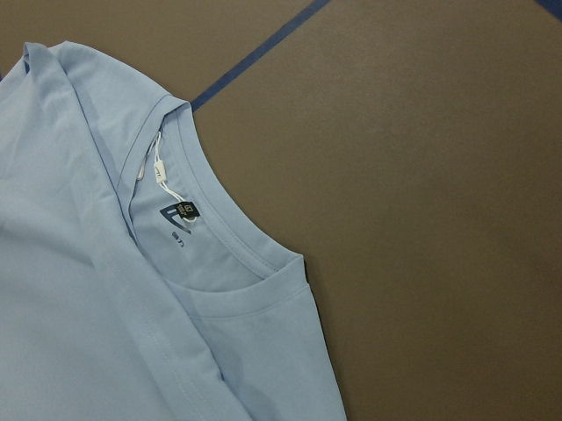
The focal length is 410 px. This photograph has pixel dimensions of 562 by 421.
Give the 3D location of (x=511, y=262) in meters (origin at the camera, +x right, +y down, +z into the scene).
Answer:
(0.121, 0.028, 0.215)

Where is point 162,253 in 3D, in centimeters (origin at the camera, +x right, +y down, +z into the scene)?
(-8.7, 3.2, 29.4)

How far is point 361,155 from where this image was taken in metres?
0.261

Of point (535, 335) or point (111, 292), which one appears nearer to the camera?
point (535, 335)

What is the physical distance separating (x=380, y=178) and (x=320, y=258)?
6.2 centimetres

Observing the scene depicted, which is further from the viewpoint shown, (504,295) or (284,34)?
(284,34)

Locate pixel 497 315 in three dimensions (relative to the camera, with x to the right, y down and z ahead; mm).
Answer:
(112, 55, 211)

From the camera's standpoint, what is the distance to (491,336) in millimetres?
209

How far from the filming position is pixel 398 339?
0.225 metres

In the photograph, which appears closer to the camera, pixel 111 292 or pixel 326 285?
pixel 326 285

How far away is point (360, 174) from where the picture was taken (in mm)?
258

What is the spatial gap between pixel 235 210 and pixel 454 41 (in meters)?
0.179

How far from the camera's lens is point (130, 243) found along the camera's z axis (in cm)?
30.7

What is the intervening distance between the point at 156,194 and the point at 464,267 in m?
0.219

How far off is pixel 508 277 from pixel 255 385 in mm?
156

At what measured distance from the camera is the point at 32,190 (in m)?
0.365

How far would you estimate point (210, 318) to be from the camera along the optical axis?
26.7cm

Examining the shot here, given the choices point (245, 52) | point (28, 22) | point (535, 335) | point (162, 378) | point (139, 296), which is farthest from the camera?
point (28, 22)

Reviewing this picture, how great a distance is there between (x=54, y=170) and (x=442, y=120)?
1.054 ft

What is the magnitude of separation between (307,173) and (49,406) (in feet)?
0.833

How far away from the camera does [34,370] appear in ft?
1.018

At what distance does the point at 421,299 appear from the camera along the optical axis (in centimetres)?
22.6

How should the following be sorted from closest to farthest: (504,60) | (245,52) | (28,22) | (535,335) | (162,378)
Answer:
(535,335), (504,60), (162,378), (245,52), (28,22)
